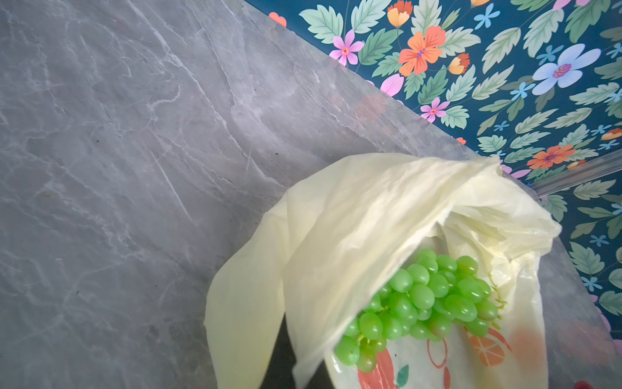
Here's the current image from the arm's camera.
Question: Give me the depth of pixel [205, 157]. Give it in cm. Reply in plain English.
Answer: The z-distance from the camera to pixel [205, 157] is 19.4 centimeters.

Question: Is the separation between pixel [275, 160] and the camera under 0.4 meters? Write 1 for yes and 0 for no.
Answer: 1

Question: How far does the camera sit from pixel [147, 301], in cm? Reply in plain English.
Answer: Pixel [147, 301] has a depth from the camera of 13.5 centimeters.

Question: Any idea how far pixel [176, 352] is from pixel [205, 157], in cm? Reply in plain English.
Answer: In the real scene, pixel [176, 352] and pixel [205, 157] are separated by 13.6 centimeters, point to point.

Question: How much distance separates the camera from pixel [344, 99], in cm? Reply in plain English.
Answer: From where the picture was taken, pixel [344, 99] is about 34.8 centimeters away.

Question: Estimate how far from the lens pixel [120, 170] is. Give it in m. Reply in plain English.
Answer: Pixel [120, 170] is at a depth of 0.159 meters.

